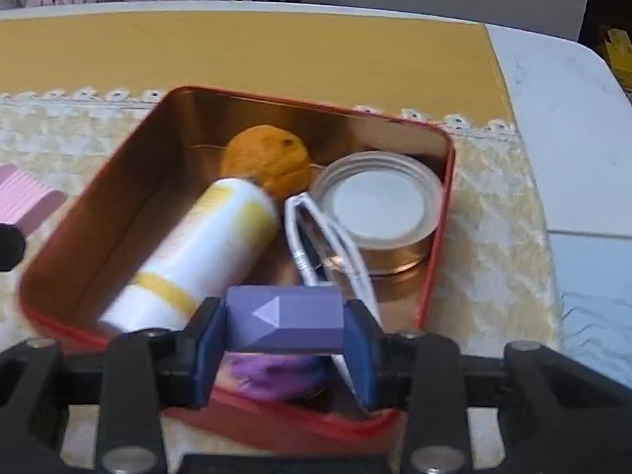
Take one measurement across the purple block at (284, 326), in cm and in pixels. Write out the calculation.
Actual size ≈ 1.9 cm
Endpoints: (284, 286), (284, 352)
Apparent size = 352 − 286 = 66 px
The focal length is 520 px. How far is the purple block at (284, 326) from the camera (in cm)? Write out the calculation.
Distance from the camera = focal length × actual size / apparent size = 520 × 1.9 / 66 = 15.0 cm
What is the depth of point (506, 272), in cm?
29.2
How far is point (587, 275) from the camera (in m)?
0.29
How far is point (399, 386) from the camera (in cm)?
9.6
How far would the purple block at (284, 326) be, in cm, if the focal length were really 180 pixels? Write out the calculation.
Distance from the camera = focal length × actual size / apparent size = 180 × 1.9 / 66 = 5.2 cm
